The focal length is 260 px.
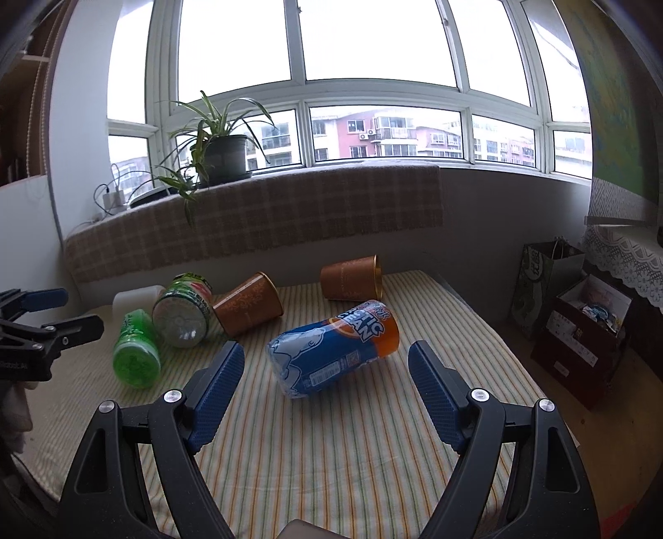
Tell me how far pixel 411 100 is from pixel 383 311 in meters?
1.21

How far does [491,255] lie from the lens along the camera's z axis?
52.6cm

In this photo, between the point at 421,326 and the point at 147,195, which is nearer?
the point at 421,326

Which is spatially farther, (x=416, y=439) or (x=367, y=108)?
(x=367, y=108)

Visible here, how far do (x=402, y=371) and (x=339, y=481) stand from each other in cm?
13.4

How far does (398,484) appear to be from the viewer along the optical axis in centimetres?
13.7

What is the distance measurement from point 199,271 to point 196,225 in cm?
9.4

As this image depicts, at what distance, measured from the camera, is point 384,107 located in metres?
1.03

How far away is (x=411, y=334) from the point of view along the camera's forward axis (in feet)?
0.98

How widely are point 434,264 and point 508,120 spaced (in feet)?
4.42

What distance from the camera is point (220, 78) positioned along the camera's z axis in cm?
86.7

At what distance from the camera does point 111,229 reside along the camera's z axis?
0.41 meters

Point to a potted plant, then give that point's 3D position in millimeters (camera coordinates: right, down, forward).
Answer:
[220,156], at (-242, -273, 499)

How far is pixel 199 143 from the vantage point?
392mm

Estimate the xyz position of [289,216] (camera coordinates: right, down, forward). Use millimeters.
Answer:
(-66, -107, 446)

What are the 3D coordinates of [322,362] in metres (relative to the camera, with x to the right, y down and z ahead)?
(-0.004, 0.074, 0.211)

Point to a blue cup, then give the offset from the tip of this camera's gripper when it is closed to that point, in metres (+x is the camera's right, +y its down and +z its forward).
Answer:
(334, 346), offset (0.005, 0.026, 0.091)

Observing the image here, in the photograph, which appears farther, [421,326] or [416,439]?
[421,326]

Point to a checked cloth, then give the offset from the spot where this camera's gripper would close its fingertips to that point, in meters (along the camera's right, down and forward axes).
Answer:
[257,220], offset (-0.126, -0.137, 0.313)

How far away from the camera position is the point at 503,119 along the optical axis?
3.361ft
